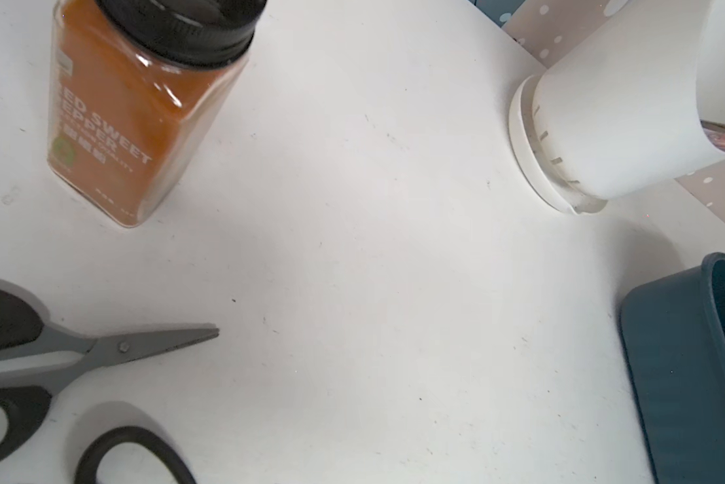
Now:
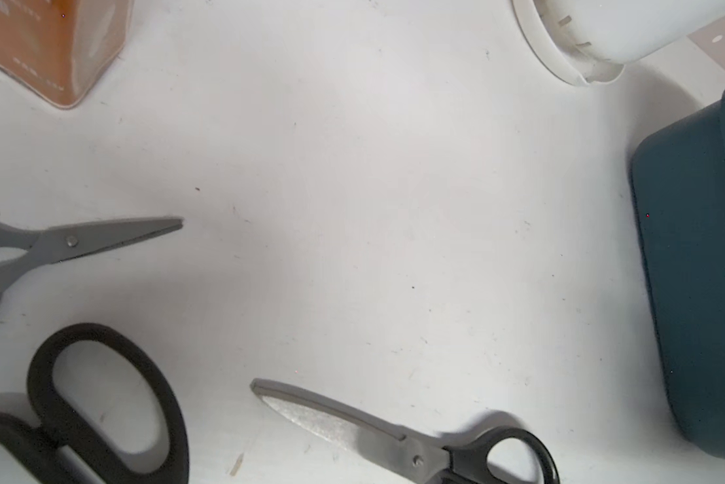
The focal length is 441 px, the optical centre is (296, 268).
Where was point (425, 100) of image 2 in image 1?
[434, 224]
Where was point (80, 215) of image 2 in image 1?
[132, 322]
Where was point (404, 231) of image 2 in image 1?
[414, 344]
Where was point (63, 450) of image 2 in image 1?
out of view
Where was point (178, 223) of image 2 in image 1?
[216, 332]
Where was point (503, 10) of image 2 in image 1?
[502, 145]
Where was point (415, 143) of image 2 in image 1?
[425, 263]
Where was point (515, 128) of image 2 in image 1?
[513, 250]
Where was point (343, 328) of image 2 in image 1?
[356, 437]
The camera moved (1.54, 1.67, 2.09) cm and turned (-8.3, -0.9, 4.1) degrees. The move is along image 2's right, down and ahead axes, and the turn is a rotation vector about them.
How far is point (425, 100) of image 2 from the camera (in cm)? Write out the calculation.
Same point in image 1: (434, 224)
Lens distortion: small, but non-square pixels can throw off triangulation
Estimated depth ≈ 25.3 cm
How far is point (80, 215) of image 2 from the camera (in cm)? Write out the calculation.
Same point in image 1: (132, 322)
Lens distortion: small
Without the rotation = (132, 322) rotated by (8.3, 0.9, -4.1) degrees = (143, 269)
Shift in x = 143 − 80 = 63 px
Pixels from centre = 143 − 296 = -153 px
Depth = (focal length × move right − pixels from centre × move ahead) ÷ shift = (441 × 1.54 − (-153) × 2.09) ÷ 63 = (679.14 − (-319.77)) ÷ 63 = 998.91 ÷ 63 = 15.9 cm
